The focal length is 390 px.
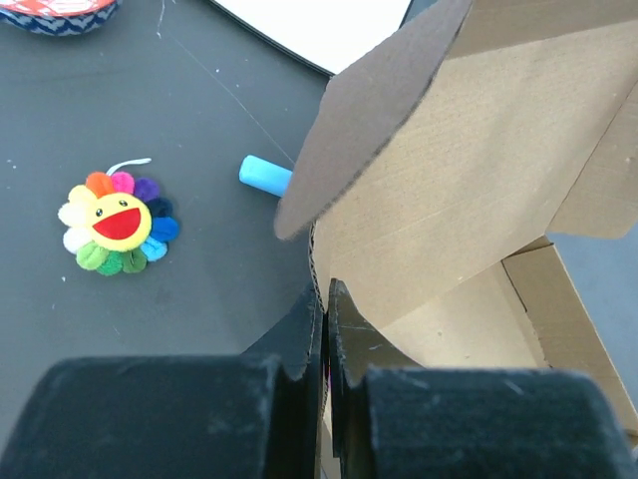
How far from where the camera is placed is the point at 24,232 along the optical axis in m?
0.254

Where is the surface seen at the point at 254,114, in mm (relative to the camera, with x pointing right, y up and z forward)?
(-60, 109, 338)

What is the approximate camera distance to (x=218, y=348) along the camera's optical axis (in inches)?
11.09

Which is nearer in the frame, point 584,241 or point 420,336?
point 420,336

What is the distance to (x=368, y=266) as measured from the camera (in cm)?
19.9

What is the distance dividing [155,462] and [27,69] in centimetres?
35.1

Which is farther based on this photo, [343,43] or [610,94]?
[343,43]

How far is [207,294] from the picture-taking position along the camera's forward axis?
0.288 m

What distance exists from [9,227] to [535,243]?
1.389 ft

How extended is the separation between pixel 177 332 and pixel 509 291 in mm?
320

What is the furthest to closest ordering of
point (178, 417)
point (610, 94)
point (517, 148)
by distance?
point (610, 94) → point (517, 148) → point (178, 417)

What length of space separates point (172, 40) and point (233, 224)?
167 millimetres

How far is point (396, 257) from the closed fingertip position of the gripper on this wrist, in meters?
0.075

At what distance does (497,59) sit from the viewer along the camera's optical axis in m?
0.169

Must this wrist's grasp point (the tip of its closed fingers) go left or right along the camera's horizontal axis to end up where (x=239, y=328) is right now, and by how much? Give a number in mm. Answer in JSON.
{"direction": "left", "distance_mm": 64}

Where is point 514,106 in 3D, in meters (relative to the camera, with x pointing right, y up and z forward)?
(0.098, 0.069, 0.199)

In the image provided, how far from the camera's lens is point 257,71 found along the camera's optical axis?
34.9 centimetres

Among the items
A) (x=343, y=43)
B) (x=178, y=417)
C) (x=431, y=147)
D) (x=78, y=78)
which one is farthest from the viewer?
(x=343, y=43)

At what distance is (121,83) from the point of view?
0.301 meters

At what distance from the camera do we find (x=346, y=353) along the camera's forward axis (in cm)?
8.0

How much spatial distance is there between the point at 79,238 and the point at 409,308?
8.76 inches

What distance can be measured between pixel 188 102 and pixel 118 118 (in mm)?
56

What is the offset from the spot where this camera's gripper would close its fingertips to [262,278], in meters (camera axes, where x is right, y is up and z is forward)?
(-0.049, -0.011, 0.157)

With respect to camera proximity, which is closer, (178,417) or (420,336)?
(178,417)

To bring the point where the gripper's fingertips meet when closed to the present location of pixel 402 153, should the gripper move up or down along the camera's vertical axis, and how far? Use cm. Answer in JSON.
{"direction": "up", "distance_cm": 5.6}

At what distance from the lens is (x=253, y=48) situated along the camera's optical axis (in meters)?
0.354

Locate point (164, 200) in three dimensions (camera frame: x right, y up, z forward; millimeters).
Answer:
(-115, 29, 280)
